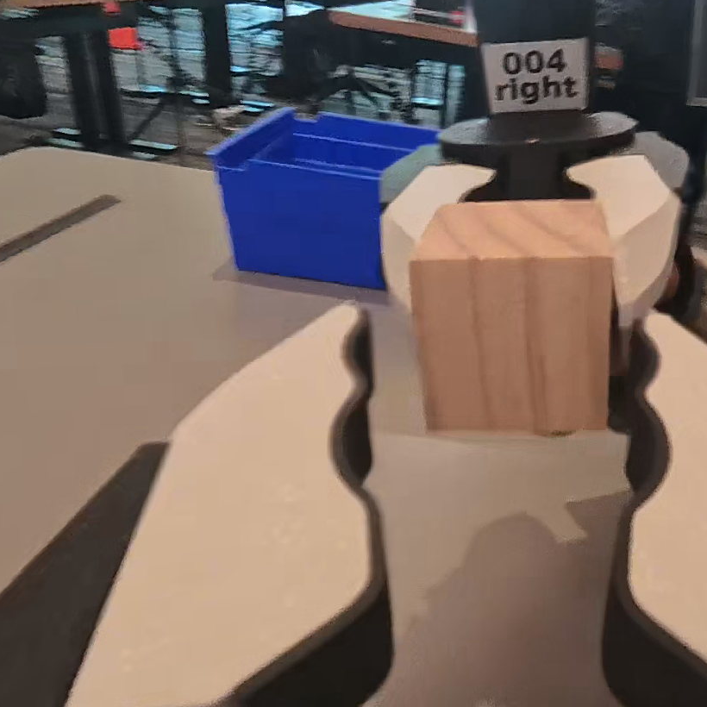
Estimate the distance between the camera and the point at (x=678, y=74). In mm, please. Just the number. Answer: 1785
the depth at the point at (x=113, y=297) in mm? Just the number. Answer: 596
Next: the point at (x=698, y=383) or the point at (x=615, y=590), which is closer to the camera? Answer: point at (x=615, y=590)
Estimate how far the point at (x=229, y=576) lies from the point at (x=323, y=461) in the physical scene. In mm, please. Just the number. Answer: 19
